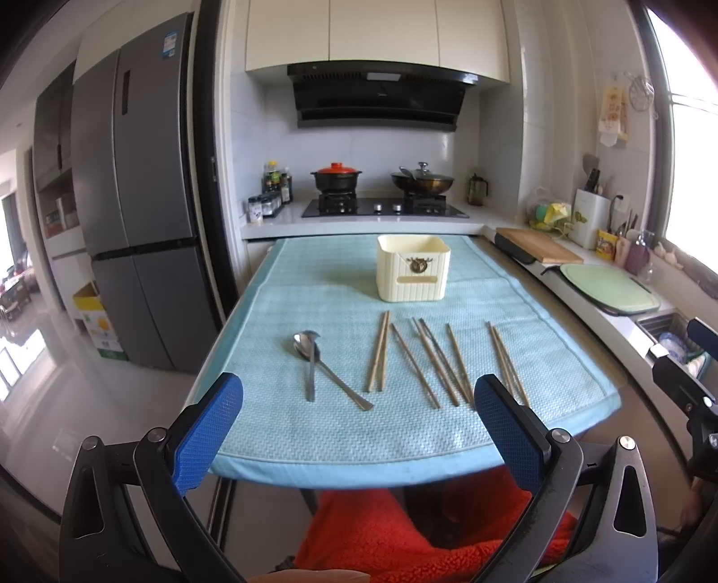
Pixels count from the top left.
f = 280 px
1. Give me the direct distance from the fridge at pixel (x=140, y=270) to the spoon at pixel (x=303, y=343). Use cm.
A string stretched from the fridge at pixel (x=140, y=270) to the spoon at pixel (x=303, y=343) would measure 112.2 cm.
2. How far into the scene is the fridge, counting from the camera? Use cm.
The estimated depth of the fridge from the camera is 104.4 cm.
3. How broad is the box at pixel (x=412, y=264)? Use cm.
In reality, the box at pixel (x=412, y=264) is 16.5 cm wide.
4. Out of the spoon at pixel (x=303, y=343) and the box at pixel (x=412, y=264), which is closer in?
Of the two, the spoon at pixel (x=303, y=343) and the box at pixel (x=412, y=264), the one nearest the camera is the spoon.
